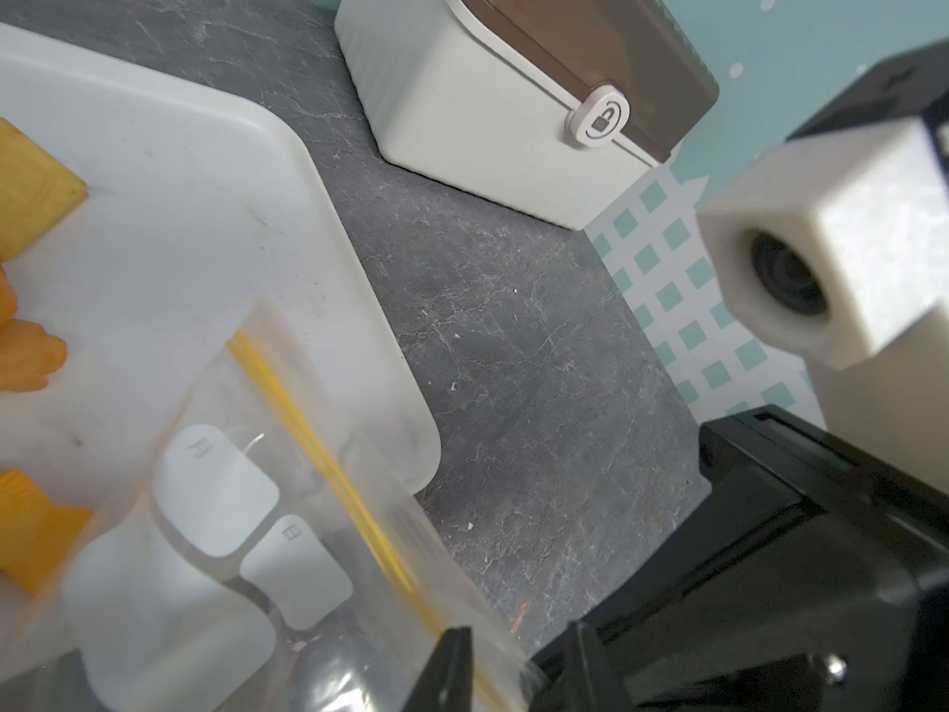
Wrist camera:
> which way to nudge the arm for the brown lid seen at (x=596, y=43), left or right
Right.
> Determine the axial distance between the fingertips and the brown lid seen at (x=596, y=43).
38.4 cm.
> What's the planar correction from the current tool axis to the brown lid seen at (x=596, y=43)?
Right: 6.7 cm, up: 15.9 cm.
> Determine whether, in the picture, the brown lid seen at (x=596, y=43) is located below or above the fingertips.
Above.
